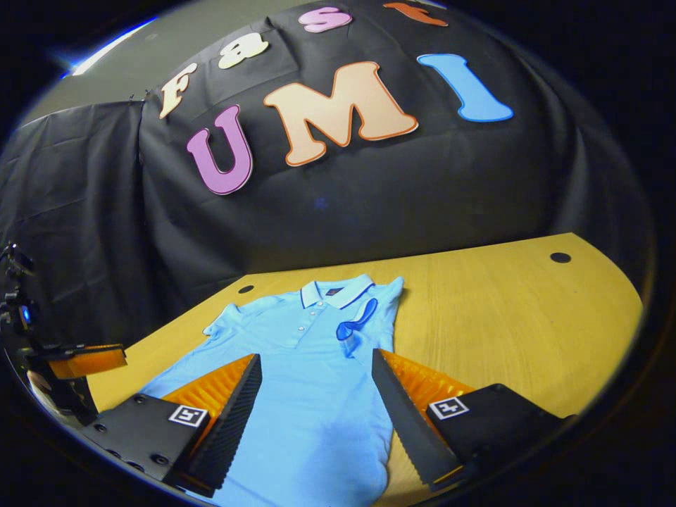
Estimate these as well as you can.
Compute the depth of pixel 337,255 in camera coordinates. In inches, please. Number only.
25.8
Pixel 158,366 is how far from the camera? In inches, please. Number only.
11.5
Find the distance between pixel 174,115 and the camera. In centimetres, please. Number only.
56.0
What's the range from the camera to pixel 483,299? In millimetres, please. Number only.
308
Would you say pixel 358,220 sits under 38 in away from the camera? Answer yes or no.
yes
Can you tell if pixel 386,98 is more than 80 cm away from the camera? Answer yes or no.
no
